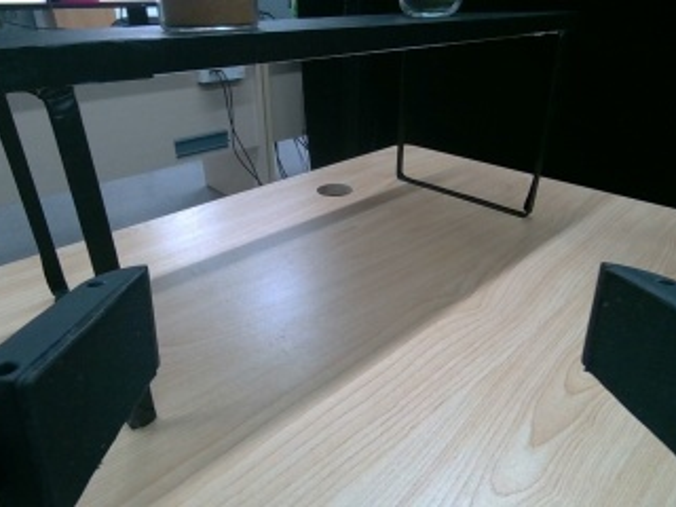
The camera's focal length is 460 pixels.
Input: pixel [58, 180] further than 2.8 m from cam
Output: No
Input: Taking pixel [83, 260] as the closer one, how much farther is pixel [358, 140]? Round it.
Output: Around 1.14 m
Input: Who's closer to the camera, pixel [106, 142] or pixel [218, 330]?
Output: Pixel [218, 330]
Input: Looking at this photo, what's the depth of pixel [442, 412]? Round it.
Output: Around 0.36 m
